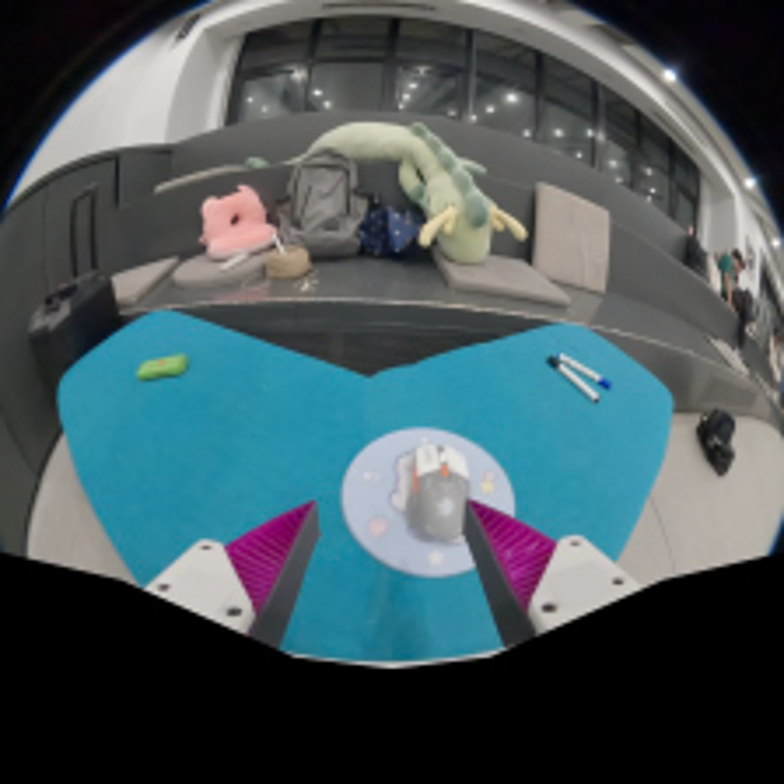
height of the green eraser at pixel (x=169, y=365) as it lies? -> about 2.4cm
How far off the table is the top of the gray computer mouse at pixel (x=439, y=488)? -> about 4.3cm
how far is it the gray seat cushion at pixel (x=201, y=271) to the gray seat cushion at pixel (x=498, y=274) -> about 104.1cm
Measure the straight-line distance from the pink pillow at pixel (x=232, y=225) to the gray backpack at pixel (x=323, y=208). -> about 39.9cm
